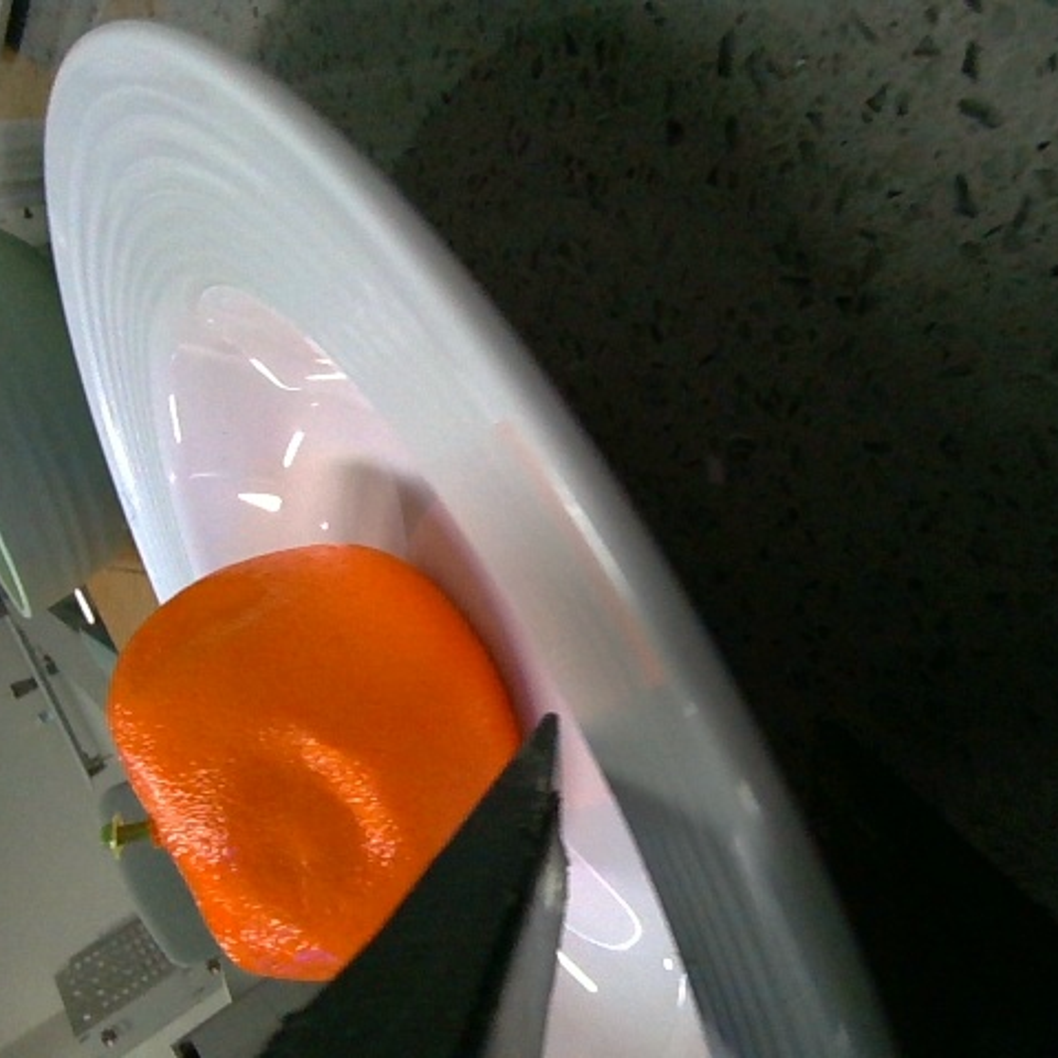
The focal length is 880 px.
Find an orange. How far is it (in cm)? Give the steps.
Location: (311, 717)
Edge pixels: (158, 843), (483, 647)
Apparent size = sqrt((483 - 158)**2 + (843 - 647)**2) = 380 px
Physical size ~ 5.8 cm
Depth = focal length * physical size / apparent size = 880 * 5.8 / 380 = 13.4 cm
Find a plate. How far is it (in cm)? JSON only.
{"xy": [300, 375], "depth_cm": 14.7}
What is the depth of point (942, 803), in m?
0.10
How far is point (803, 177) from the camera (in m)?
0.08
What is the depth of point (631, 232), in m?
0.10
